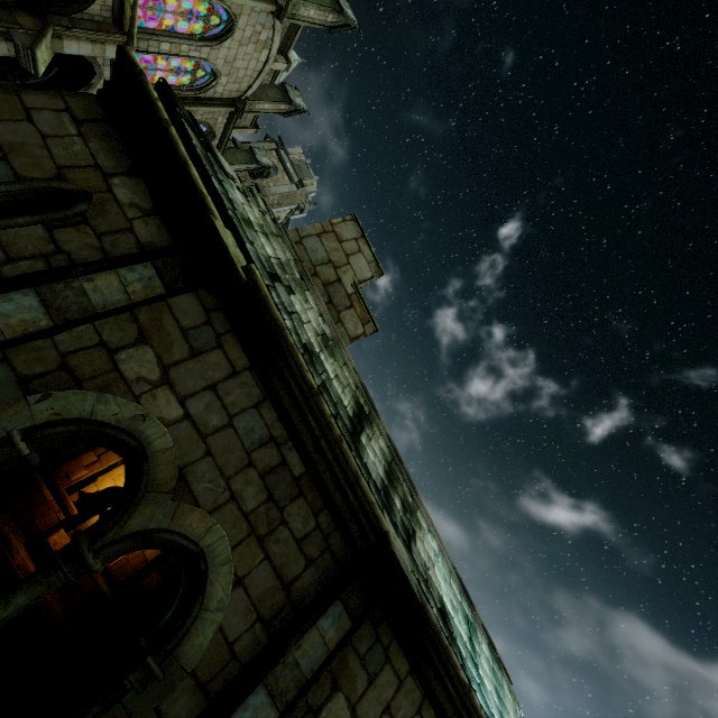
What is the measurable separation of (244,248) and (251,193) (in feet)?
5.40

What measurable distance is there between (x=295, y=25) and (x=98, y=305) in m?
27.6

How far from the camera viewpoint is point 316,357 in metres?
4.75

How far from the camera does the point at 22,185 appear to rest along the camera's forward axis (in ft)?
9.82

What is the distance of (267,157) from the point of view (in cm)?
2878

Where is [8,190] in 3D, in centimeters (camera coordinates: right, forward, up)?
(-286, 293, 138)

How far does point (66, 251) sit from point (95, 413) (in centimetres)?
144

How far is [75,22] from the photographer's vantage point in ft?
35.6

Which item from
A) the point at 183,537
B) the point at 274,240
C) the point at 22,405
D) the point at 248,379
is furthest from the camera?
the point at 274,240

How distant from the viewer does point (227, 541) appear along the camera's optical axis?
10.5ft

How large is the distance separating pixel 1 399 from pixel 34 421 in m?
0.25

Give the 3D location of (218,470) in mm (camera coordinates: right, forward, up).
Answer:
(-1294, 3299, -1026)

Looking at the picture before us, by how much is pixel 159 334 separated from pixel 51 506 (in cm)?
1225

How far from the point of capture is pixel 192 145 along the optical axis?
426 centimetres

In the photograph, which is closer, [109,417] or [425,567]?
[109,417]

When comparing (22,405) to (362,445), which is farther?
(362,445)

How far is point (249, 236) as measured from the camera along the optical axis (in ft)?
14.3

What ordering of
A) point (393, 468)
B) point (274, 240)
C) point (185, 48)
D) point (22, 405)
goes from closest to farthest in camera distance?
point (22, 405), point (274, 240), point (393, 468), point (185, 48)

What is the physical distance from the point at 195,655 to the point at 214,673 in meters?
0.24

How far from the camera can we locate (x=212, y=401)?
3.38 metres

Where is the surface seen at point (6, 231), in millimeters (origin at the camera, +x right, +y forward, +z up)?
(-2824, 2873, 1019)

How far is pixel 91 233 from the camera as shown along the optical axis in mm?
3217

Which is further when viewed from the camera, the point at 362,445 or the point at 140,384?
the point at 362,445
